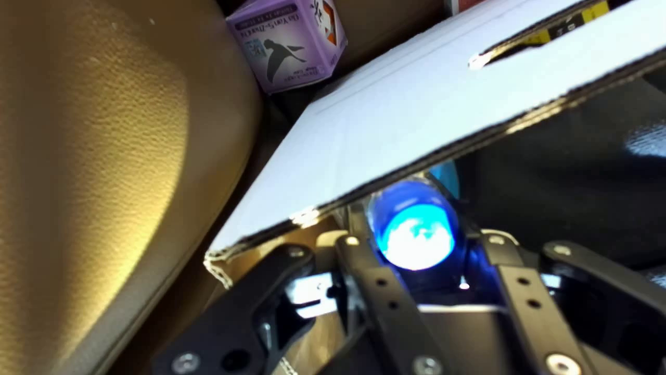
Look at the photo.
**Question:** Is distance camera to the spot at pixel (542,200) smaller than 210 mm?
**Answer:** yes

**Question:** Camera distance of the spot at pixel (248,351) in millimetres?
**Answer:** 84 mm

**Question:** Find out if the spot at pixel (46,282) is farther than 69 mm from the camera
**Answer:** yes

**Question:** What's the as-the-crow-flies distance from the spot at pixel (482,40) to the spot at pixel (46,282) in millimetres?
**Answer:** 195 mm

**Question:** What's the distance from my viewpoint to the spot at pixel (482,40) in millimetres?
**Answer:** 184 mm

